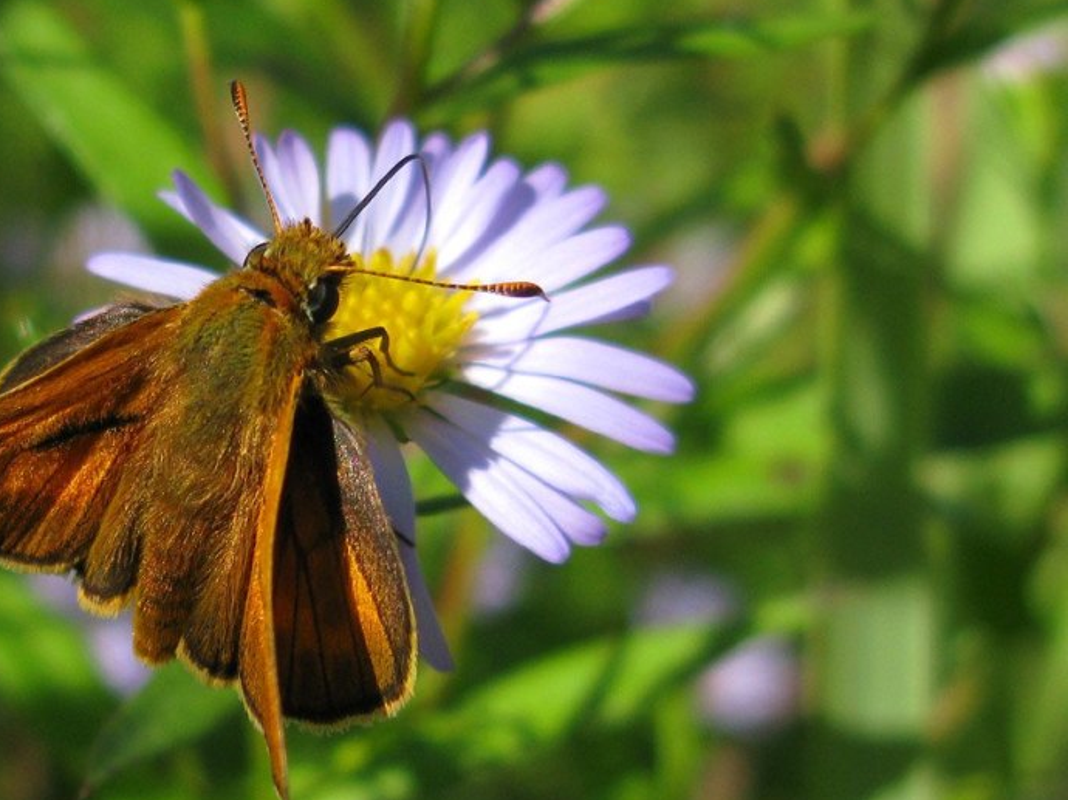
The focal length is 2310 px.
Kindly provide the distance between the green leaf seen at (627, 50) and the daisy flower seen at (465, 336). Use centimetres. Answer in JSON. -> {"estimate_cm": 1.6}
